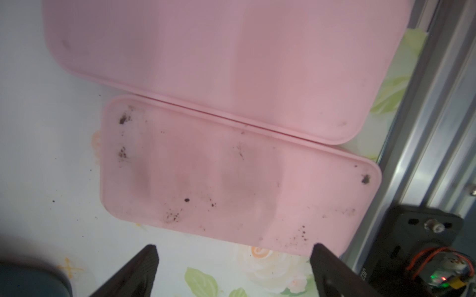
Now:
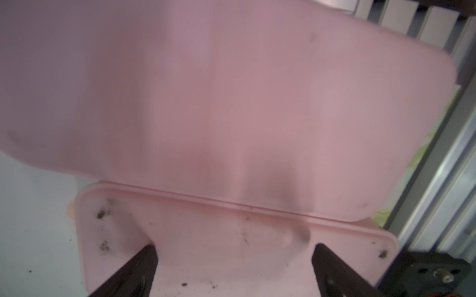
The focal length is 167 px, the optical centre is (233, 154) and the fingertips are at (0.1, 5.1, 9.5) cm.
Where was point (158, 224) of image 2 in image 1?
[168, 132]
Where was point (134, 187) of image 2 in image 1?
[150, 97]
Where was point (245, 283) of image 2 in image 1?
[241, 203]
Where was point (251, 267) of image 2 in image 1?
[245, 185]
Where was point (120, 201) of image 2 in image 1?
[138, 108]
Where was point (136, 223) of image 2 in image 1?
[149, 129]
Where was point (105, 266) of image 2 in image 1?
[121, 174]
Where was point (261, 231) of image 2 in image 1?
[254, 147]
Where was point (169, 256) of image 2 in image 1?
[174, 166]
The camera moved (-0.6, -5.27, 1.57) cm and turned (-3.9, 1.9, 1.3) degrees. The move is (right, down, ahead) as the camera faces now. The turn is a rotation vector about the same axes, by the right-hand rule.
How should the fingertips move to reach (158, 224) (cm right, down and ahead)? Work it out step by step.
Same point in image 1: (168, 132)
Lens distortion: small
Without the rotation = (168, 132) rotated by (3.9, -1.9, -1.3) degrees = (160, 122)
Parallax in y = 122 - 224 = -102 px
Pixels from centre = 122 - 154 = -32 px
Depth = (focal length * move down - pixels from centre * move ahead) / parallax = (167 * (-5.27) - (-32) * 1.57) / (-102) = (-880.09 - (-50.24)) / (-102) = -829.85 / (-102) = 8.1 cm
Right of the camera ≈ -3.7 cm
Down from the camera ≈ 3.2 cm
From the fingertips = (right, down, depth) - fingertips = (-3.7, 3.2, 8.1) - (0.1, 5.1, 9.5) = (-3.8, -1.9, -1.4) cm
If I closed now, would that point be between the fingertips? no
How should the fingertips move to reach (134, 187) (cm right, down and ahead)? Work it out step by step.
Same point in image 1: (150, 97)
Lens distortion: small
Without the rotation = (150, 97) rotated by (3.9, -1.9, -1.3) degrees = (139, 85)
Parallax in y = 85 - 187 = -102 px
Pixels from centre = 85 - 154 = -69 px
Depth = (focal length * move down - pixels from centre * move ahead) / parallax = (167 * (-5.27) - (-69) * 1.57) / (-102) = (-880.09 - (-108.33)) / (-102) = -771.76 / (-102) = 7.6 cm
Right of the camera = (x - centre x) * depth / focal length = (134 - 233) * 7.6 / 167 = -4.5 cm
Down from the camera = (y - centre y) * depth / focal length = (187 - 154) * 7.6 / 167 = 1.5 cm
From the fingertips = (right, down, depth) - fingertips = (-4.5, 1.5, 7.6) - (0.1, 5.1, 9.5) = (-4.6, -3.6, -1.9) cm
If I closed now, would that point be between the fingertips? no
